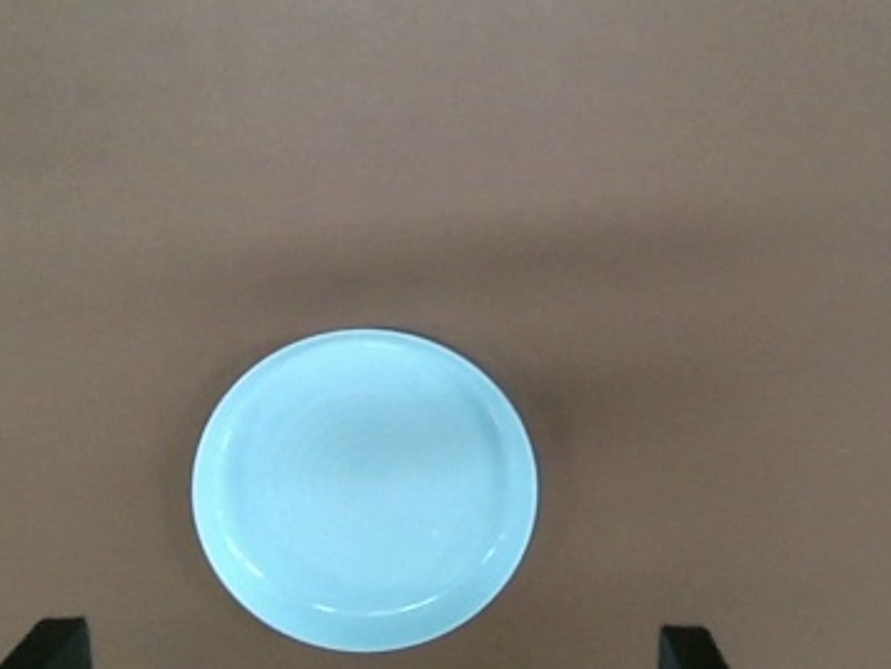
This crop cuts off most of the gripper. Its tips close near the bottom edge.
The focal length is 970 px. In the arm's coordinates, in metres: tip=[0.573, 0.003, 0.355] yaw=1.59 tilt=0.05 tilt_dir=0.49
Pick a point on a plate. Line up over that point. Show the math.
Plate: at (368, 463)
Where the gripper would land: (404, 302)
Offset right in the image: about -0.022 m
Offset up in the image: about -0.088 m
Image right, in the arm's axes = (cos(yaw), sin(yaw)) = (cos(1.59), sin(1.59)) = (-0.019, 1.000)
Image up, in the arm's axes = (-sin(yaw), cos(yaw)) = (-1.000, -0.019)
Move = offset right * image right + offset up * image up = -0.022 * (-0.019, 1.000) + (-0.088) * (-1.000, -0.019) = (0.088, -0.020) m
Goal = tip + move = (0.573, 0.003) + (0.088, -0.020) = (0.661, -0.017) m
Distance to move = sqrt(0.088^2 + (-0.020)^2) = 0.090 m
Lined up already (within 0.02 m)? 0.090 >= 0.02, so no
